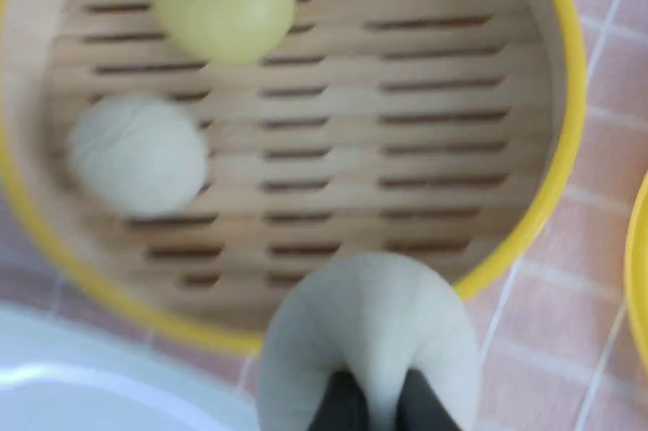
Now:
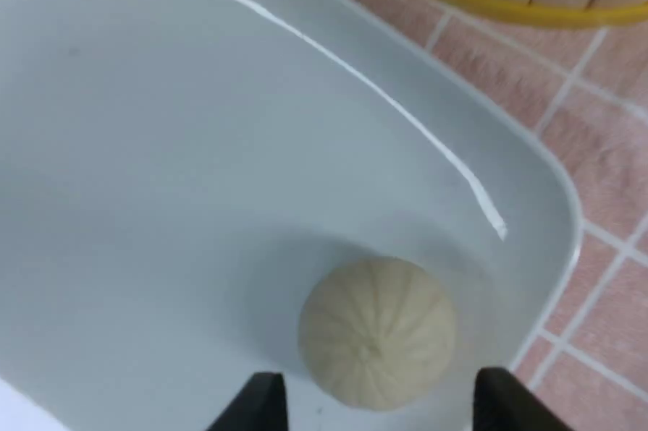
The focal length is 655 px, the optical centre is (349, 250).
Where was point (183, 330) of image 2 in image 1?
out of view
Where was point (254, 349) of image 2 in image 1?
out of view
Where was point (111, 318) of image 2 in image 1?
out of view
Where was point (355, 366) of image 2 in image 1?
out of view
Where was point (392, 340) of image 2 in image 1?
out of view
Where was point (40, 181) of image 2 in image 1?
out of view
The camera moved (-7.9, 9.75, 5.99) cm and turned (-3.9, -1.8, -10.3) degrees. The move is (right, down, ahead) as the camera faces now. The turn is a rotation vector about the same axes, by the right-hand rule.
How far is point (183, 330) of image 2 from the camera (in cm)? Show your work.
Same point in image 1: out of view, so can't triangulate
Depth ≈ 25.1 cm
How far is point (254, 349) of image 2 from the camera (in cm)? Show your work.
Same point in image 1: out of view, so can't triangulate
Depth ≈ 24.7 cm
